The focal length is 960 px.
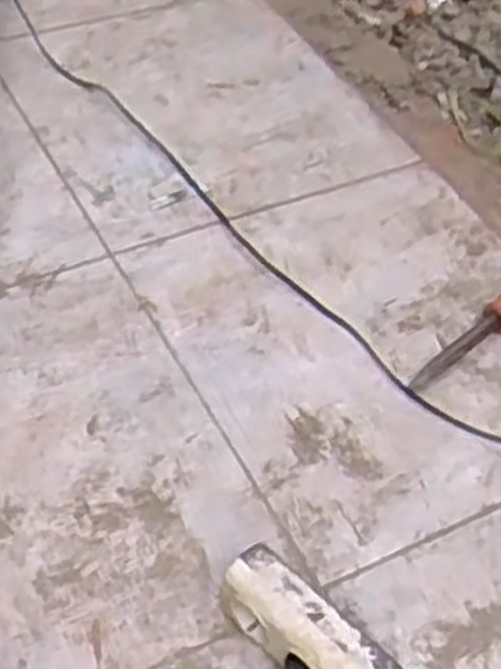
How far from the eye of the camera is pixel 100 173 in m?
1.046

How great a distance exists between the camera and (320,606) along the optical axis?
25.99 inches

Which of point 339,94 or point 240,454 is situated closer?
point 240,454

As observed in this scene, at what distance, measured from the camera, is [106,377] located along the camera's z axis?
2.808 feet

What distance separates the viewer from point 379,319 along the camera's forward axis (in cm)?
92.8

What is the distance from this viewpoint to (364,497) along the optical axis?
793mm

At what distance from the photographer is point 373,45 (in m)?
1.333

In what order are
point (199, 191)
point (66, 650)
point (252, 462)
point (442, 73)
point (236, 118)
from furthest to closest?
1. point (442, 73)
2. point (236, 118)
3. point (199, 191)
4. point (252, 462)
5. point (66, 650)

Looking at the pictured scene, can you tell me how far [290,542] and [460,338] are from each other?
0.282 m

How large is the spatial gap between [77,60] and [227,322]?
1.525ft

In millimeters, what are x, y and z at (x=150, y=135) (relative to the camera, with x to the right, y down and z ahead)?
(-113, -225, 1097)

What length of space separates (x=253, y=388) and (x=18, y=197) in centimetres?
33.8

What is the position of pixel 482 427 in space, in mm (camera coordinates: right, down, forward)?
(204, 82, 853)

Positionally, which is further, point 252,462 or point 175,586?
point 252,462

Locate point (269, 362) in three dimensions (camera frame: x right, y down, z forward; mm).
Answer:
(17, 26, 878)

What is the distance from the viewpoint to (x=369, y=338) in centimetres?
90.6

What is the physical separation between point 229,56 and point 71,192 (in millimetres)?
310

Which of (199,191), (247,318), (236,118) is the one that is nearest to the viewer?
(247,318)

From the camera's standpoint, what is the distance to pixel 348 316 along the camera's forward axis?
3.040 feet

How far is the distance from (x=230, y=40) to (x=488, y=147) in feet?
1.144

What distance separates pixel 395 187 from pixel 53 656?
62.3 cm

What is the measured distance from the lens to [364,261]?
0.978 metres
